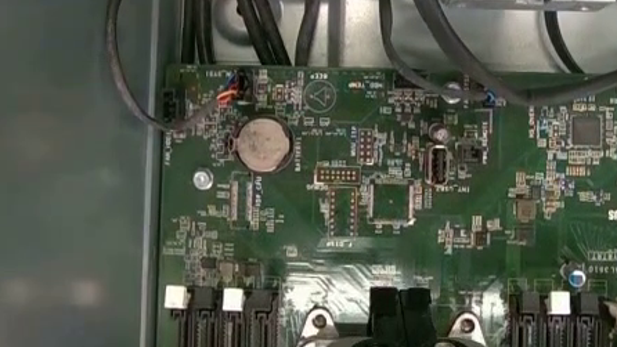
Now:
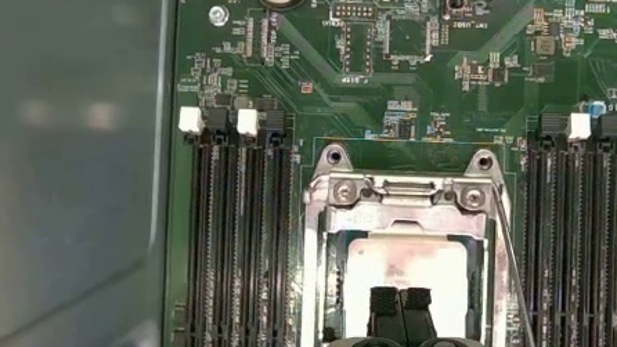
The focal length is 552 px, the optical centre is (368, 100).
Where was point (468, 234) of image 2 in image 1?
out of view
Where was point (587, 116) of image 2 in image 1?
[566, 294]
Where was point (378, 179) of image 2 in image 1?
hidden
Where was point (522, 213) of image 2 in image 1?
out of view
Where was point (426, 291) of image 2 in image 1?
out of view
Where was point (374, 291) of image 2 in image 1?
out of view
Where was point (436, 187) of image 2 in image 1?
out of view
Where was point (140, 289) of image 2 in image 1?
out of view
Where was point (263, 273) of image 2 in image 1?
out of view
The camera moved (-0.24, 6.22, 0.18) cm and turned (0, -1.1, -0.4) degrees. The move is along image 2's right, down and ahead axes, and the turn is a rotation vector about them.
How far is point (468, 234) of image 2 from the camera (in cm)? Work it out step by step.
Same point in image 1: out of view, so can't triangulate
Estimated depth ≈ 19.6 cm
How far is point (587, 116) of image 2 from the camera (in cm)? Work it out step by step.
Same point in image 1: (566, 294)
Lens distortion: small
Corrected for the turn = (566, 294) rotated by (0, 1.1, 0.4) degrees = (577, 297)
Disparity in y = 297 − 116 = 181 px
Pixels from centre = 297 − 100 = 197 px
Depth = (focal length × move down − pixels from centre × move ahead) ÷ disparity = (552 × 6.22 − 197 × 0.18) ÷ 181 = (3433.44 − 35.46) ÷ 181 = 3397.98 ÷ 181 = 18.8 cm
